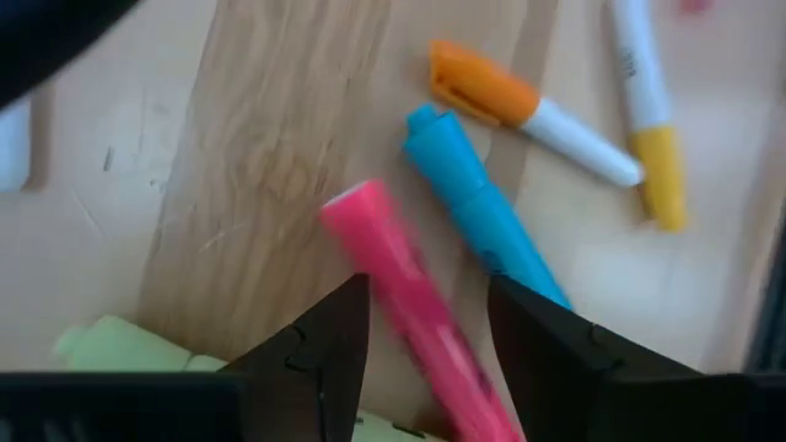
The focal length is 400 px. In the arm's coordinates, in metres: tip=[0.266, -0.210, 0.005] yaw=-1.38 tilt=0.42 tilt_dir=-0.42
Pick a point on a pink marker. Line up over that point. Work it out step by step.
Pink marker: at (359, 215)
Where the gripper would land: (431, 293)
Error right in the image ~ -0.020 m
Error up in the image ~ 0.021 m
Image right, in the arm's axes = (cos(yaw), sin(yaw)) = (cos(-1.38), sin(-1.38)) = (0.190, -0.982)
Image up, in the arm's axes = (-sin(yaw), cos(yaw)) = (0.982, 0.190)
Move = error right * image right + error up * image up = -0.020 * (0.190, -0.982) + 0.021 * (0.982, 0.190) = (0.017, 0.024) m
Goal = tip + move = (0.266, -0.210) + (0.017, 0.024) = (0.283, -0.186) m
Distance to move = sqrt(0.017**2 + 0.024**2) = 0.029 m
Lined up before the move (within 0.02 m)? 0.029 >= 0.02, so no
